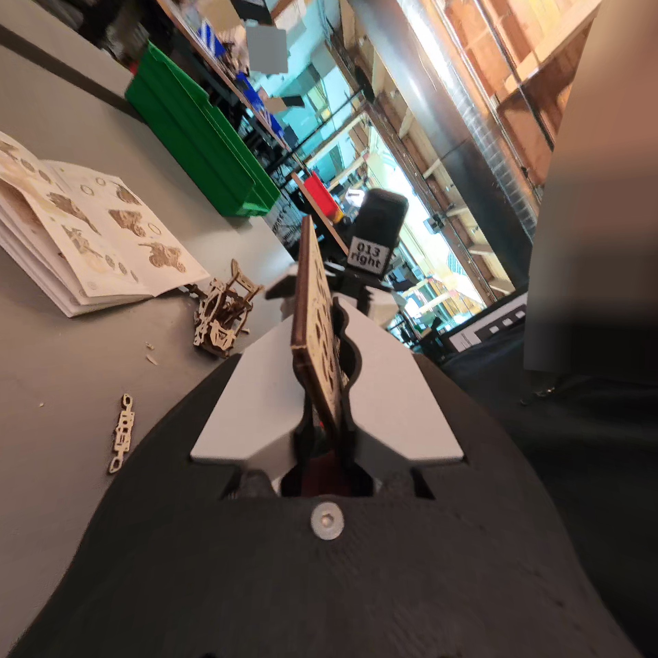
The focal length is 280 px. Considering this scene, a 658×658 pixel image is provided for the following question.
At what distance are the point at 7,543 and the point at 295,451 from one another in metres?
0.168

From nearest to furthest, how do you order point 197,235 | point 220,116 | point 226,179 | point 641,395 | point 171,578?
point 171,578
point 641,395
point 197,235
point 226,179
point 220,116

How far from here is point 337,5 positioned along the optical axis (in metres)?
4.956

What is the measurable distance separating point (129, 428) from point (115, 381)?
40mm

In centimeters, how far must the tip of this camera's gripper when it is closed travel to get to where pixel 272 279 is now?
49.0

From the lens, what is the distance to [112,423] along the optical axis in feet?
0.636

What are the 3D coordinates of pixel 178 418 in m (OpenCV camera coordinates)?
(-0.039, 0.023, 0.072)

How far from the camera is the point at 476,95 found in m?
3.135

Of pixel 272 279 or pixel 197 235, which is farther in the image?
pixel 272 279

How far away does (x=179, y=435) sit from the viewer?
6.8 cm

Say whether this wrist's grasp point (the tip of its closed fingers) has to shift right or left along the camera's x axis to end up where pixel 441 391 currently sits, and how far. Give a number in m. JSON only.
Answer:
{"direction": "right", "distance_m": 0.032}

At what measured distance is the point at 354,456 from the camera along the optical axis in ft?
0.249

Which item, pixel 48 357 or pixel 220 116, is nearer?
pixel 48 357

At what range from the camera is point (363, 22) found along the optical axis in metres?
3.565

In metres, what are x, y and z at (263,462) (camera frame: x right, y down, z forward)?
(-0.015, 0.031, 0.065)

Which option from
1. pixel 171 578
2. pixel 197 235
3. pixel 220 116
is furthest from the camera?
pixel 220 116

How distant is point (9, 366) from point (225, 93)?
311.4 cm

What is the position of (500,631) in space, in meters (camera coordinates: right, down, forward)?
(0.024, 0.042, 0.038)

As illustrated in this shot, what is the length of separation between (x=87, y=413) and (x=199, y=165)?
1.736 ft

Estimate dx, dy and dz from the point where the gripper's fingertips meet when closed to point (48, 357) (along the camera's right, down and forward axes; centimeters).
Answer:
(-18.8, 3.4, 3.3)

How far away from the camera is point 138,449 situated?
0.065m

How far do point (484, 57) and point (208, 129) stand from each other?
449.6cm

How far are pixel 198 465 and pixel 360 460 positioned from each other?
1.53 inches

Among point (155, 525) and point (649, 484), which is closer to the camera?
point (155, 525)

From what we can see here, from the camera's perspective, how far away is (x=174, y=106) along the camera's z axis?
0.508m

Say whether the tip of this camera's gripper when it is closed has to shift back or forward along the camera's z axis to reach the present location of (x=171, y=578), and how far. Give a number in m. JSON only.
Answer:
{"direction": "back", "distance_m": 0.109}

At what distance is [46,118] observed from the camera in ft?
1.025
